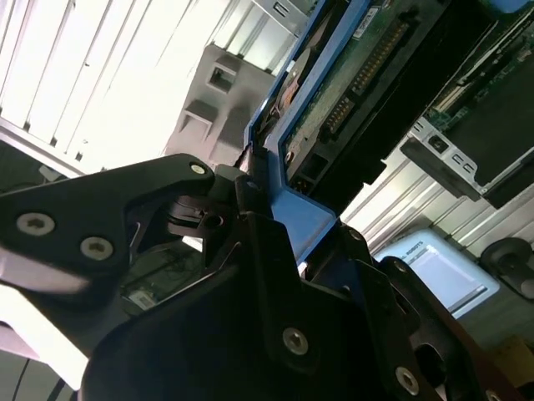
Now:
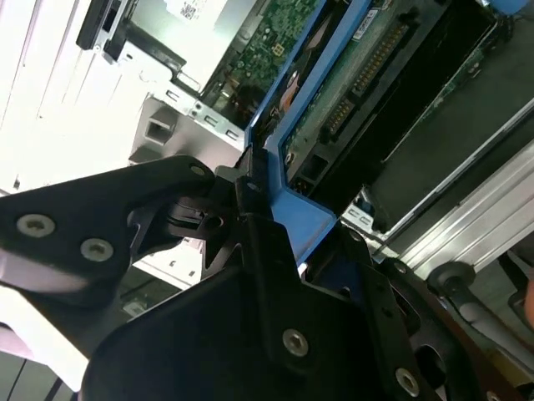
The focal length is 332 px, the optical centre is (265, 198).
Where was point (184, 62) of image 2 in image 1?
out of view
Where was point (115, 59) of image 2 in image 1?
out of view
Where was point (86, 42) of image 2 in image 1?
out of view
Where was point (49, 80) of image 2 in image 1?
[101, 21]
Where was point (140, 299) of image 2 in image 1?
[147, 288]
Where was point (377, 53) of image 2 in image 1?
moved
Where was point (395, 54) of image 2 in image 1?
moved
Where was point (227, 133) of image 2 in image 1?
hidden
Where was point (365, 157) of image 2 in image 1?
moved
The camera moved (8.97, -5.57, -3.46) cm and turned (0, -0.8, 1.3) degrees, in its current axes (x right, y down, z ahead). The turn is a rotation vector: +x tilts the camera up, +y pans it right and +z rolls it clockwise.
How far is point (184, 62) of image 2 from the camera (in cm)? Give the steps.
Same point in image 1: out of view, so can't triangulate
Estimated depth ~ 27.9 cm
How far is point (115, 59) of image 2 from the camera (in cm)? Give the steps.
Same point in image 1: out of view, so can't triangulate
Estimated depth ~ 26.8 cm
